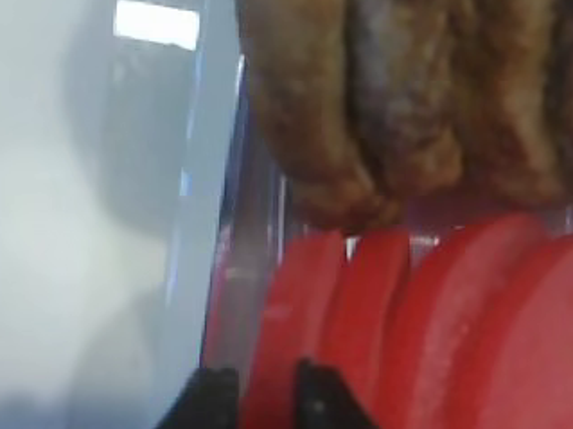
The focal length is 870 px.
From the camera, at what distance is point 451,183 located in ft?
0.534

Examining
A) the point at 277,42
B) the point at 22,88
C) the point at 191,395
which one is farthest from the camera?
the point at 22,88

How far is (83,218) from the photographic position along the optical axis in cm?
19.8

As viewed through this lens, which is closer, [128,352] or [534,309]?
[534,309]

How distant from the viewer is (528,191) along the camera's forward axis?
6.65 inches

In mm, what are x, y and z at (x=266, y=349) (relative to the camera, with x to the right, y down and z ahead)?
(-3, 20, 127)

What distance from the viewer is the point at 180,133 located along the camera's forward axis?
0.663 ft

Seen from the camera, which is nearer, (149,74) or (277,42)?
(277,42)

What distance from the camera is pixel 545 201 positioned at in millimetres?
173

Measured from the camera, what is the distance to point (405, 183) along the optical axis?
15.2 centimetres

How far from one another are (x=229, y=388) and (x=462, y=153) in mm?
75

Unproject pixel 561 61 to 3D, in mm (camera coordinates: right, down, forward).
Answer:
(48, -27, 156)

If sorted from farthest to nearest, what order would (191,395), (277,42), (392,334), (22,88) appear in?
(22,88)
(392,334)
(277,42)
(191,395)

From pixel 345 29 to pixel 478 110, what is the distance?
0.038 meters

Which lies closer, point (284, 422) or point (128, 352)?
point (284, 422)

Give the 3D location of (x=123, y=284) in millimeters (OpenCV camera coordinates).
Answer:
(-38, 16, 200)

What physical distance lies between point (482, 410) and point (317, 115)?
65mm

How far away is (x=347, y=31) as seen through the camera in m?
0.131

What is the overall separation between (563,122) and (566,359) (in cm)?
5.2

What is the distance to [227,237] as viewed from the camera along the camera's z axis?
20.4cm

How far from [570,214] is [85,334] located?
0.358 feet

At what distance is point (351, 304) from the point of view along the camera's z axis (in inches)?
5.74

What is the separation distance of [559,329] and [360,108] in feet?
0.238
